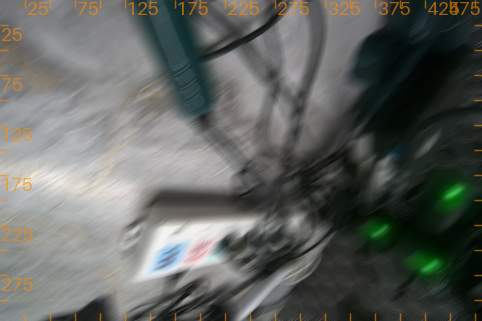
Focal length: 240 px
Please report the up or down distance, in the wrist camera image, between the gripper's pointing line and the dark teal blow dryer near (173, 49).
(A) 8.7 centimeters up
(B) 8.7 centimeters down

(A) 8.7 centimeters up

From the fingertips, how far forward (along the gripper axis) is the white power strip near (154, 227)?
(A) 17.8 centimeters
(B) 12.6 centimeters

(B) 12.6 centimeters

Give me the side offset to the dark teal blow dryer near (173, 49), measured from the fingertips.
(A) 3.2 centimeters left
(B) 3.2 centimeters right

(A) 3.2 centimeters left

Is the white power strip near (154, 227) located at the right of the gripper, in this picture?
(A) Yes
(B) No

(B) No

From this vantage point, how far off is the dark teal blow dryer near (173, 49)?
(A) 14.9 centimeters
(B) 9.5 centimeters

(A) 14.9 centimeters

